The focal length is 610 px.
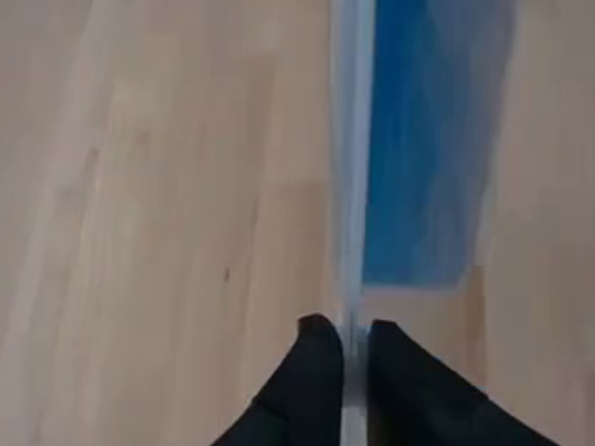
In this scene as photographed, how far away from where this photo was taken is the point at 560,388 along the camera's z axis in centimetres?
27.5

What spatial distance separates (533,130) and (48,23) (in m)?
0.392

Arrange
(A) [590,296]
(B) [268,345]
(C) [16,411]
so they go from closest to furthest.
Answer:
(A) [590,296] < (B) [268,345] < (C) [16,411]

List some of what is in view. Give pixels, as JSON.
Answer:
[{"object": "blue bandage", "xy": [435, 111]}]

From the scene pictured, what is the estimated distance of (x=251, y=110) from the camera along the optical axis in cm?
39.6

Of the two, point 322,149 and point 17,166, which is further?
point 17,166

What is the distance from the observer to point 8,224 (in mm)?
431

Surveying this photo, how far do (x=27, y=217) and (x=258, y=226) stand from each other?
181mm

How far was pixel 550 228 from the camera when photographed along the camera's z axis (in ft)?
0.998

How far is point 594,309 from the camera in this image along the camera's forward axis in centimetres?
28.3

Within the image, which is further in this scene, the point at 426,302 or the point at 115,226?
the point at 115,226

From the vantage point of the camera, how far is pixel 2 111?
48.0 centimetres

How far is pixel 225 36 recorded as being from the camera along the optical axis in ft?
1.408

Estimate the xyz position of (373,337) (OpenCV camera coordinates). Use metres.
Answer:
(0.012, 0.018, 0.097)

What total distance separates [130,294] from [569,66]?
0.284 m

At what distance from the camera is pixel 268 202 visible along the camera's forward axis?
36.5 cm

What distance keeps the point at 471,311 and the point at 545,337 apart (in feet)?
0.118

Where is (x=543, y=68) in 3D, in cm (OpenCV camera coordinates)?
(13.6, -8.5, 33.9)
